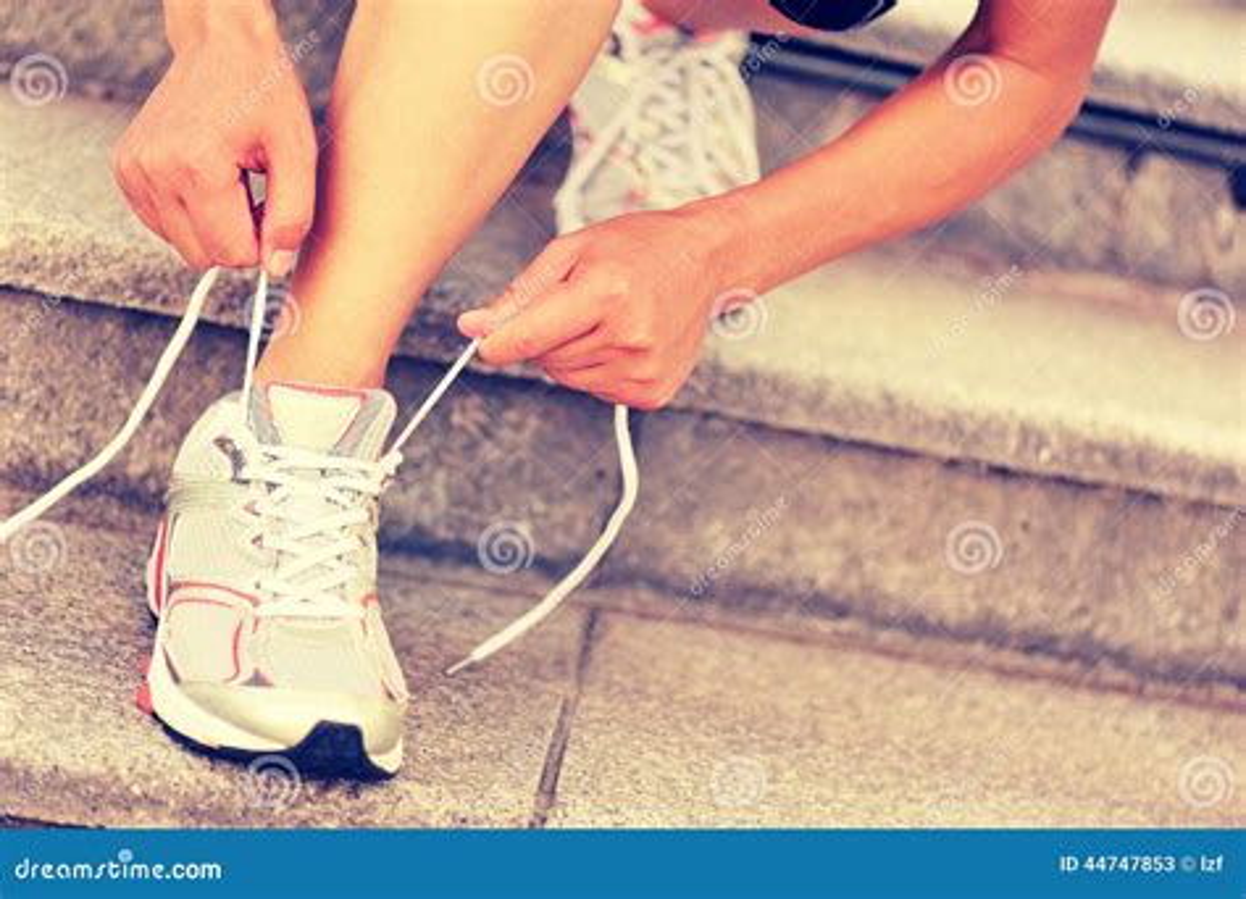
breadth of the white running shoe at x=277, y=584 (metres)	0.095
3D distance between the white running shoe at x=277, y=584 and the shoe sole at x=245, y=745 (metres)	0.071
